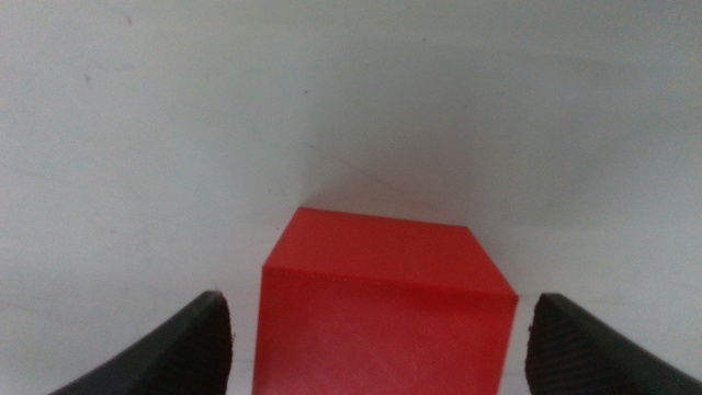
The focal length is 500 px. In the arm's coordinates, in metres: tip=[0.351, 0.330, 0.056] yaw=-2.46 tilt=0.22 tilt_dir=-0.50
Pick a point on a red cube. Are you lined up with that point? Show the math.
Red cube: pixel (388, 296)
Going straight down, the gripper lands at: (378, 328)
Gap right in the picture ≈ 0.002 m
Gap up in the picture ≈ 0.014 m
Picture right, in the arm's axes = (cos(yaw), sin(yaw)) = (cos(-2.46), sin(-2.46)) = (-0.777, -0.630)
Picture up, in the arm's axes = (-sin(yaw), cos(yaw)) = (0.630, -0.777)
Move = gap right * picture right + gap up * picture up = 0.002 * (-0.777, -0.630) + 0.014 * (0.630, -0.777) = (0.007, -0.012) m
Goal = tip + move = (0.351, 0.330) + (0.007, -0.012) = (0.358, 0.318) m
Length of the move = sqrt(0.007^2 + (-0.012)^2) = 0.014 m
Lined up (within 0.02 m)? 0.014 < 0.02, so yes
